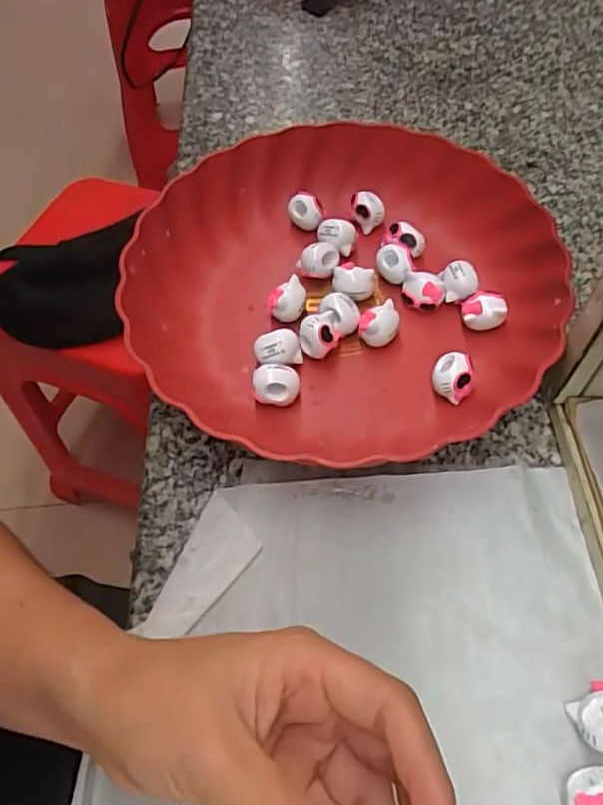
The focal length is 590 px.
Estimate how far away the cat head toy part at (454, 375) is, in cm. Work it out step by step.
Endpoints: (453, 351), (453, 405)
Physical size ≈ 3.0 cm
Size in the image = 405 - 351 = 54 px
Depth = focal length · physical size / size in the image = 590 · 3.0 / 54 = 32.8 cm
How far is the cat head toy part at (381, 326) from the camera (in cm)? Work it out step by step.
Endpoints: (386, 299), (386, 345)
Physical size ≈ 2.7 cm
Size in the image = 345 - 299 = 46 px
Depth = focal length · physical size / size in the image = 590 · 2.7 / 46 = 34.6 cm
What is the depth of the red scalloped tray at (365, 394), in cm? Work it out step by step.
Endpoints: (116, 294), (572, 294)
Physical size ≈ 27.3 cm
Size in the image = 572 - 116 = 456 px
Depth = focal length · physical size / size in the image = 590 · 27.3 / 456 = 35.3 cm
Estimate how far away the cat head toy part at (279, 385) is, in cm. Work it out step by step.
Endpoints: (252, 385), (300, 385)
Physical size ≈ 2.7 cm
Size in the image = 300 - 252 = 48 px
Depth = focal length · physical size / size in the image = 590 · 2.7 / 48 = 33.2 cm
